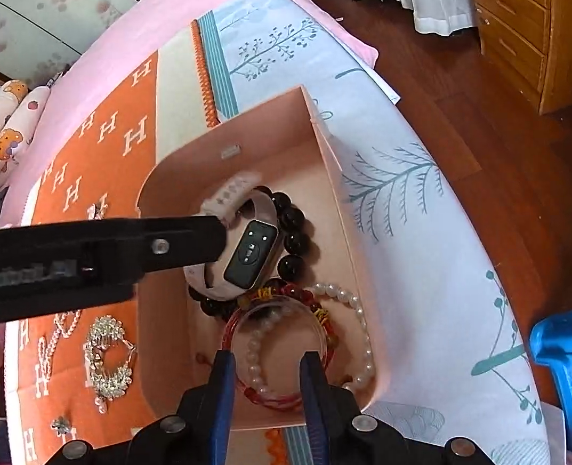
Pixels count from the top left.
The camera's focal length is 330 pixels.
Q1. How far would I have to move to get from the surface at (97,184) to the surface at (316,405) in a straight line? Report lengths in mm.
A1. Somewhere around 407 mm.

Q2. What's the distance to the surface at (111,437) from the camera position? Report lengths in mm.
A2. Approximately 214 mm.

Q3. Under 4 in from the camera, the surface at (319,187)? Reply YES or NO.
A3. NO.

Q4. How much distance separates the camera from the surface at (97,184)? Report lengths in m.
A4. About 0.378 m from the camera.

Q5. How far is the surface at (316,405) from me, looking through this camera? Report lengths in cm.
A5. About 8.3 cm from the camera.

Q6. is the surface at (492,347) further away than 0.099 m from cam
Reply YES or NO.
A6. YES.

